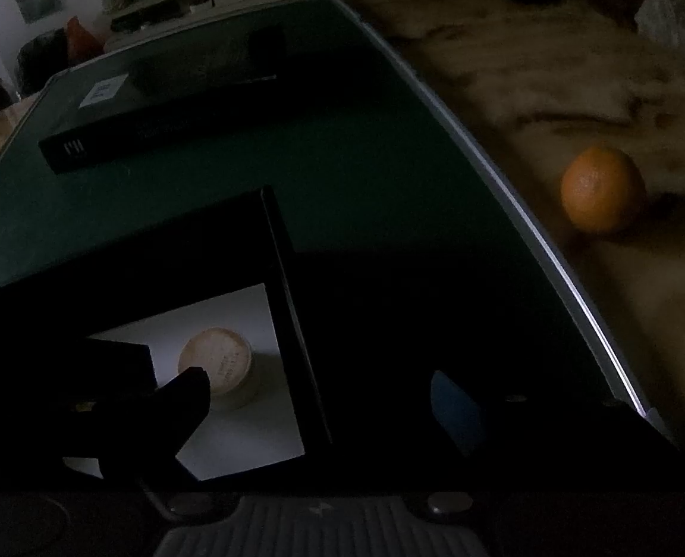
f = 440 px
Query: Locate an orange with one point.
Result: x=602, y=190
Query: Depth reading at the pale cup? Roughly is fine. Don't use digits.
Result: twenty-two centimetres
